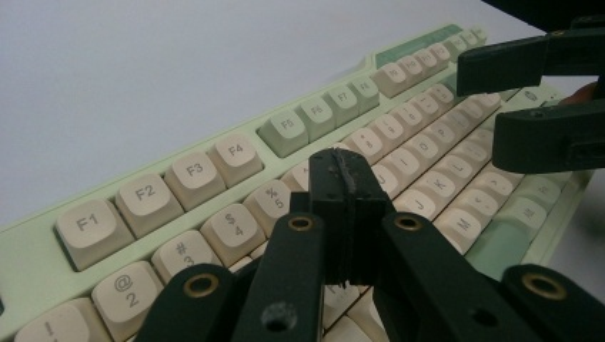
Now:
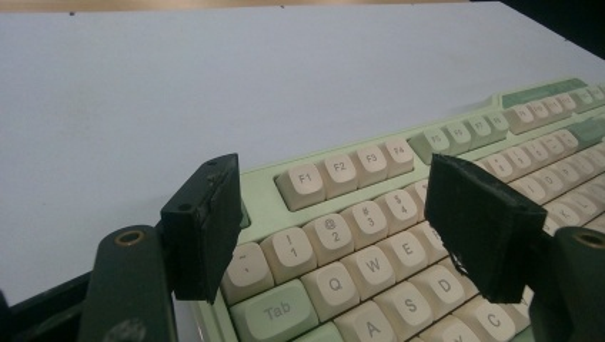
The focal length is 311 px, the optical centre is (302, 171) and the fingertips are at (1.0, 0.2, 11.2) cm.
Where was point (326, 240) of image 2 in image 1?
[113, 307]
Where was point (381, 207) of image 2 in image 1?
[207, 234]
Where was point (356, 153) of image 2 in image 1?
[171, 168]
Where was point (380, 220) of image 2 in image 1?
[203, 253]
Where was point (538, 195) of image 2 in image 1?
[412, 168]
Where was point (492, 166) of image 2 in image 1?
[358, 144]
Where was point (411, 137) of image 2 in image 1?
[261, 126]
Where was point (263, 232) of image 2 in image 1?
[21, 321]
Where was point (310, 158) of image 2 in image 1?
[99, 192]
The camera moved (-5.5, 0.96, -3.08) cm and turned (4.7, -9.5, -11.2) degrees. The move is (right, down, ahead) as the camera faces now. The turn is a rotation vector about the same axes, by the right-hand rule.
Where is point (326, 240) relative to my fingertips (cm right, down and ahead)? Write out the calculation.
Same point in image 1: (113, 307)
Lens distortion: small
With the camera's turn undone = (113, 307) rotated by (-4.7, 9.5, 11.2) degrees = (149, 292)
Parallax in x = 149 - 326 = -177 px
Pixels from centre = 149 - 302 = -153 px
Depth = (focal length * move right - pixels from centre * move ahead) / parallax = (311 * (-5.5) - (-153) * (-3.08)) / (-177) = (-1710.5 - 471.24) / (-177) = -2181.74 / (-177) = 12.3 cm
Right of the camera = (x - centre x) * depth / focal length = (326 - 302) * 12.3 / 311 = 0.9 cm
Down from the camera = (y - centre y) * depth / focal length = (240 - 171) * 12.3 / 311 = 2.7 cm
From the fingertips = (right, down, depth) - fingertips = (0.9, 2.7, 12.3) - (1.0, 0.2, 11.2) = (-0.1, 2.5, 1.1) cm
Between the fingers? no
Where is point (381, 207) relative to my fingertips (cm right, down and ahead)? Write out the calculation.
Same point in image 1: (207, 234)
Lens distortion: small
With the camera's turn undone = (207, 234) rotated by (-4.7, 9.5, 11.2) degrees = (247, 243)
Parallax in x = 247 - 381 = -134 px
Pixels from centre = 247 - 302 = -55 px
Depth = (focal length * move right - pixels from centre * move ahead) / parallax = (311 * (-5.5) - (-55) * (-3.08)) / (-134) = (-1710.5 - 169.4) / (-134) = -1879.9 / (-134) = 14.0 cm
Right of the camera = (x - centre x) * depth / focal length = (381 - 302) * 14.0 / 311 = 3.6 cm
Down from the camera = (y - centre y) * depth / focal length = (207 - 171) * 14.0 / 311 = 1.6 cm
From the fingertips = (right, down, depth) - fingertips = (3.6, 1.6, 14.0) - (1.0, 0.2, 11.2) = (2.6, 1.4, 2.8) cm
Between the fingers? no
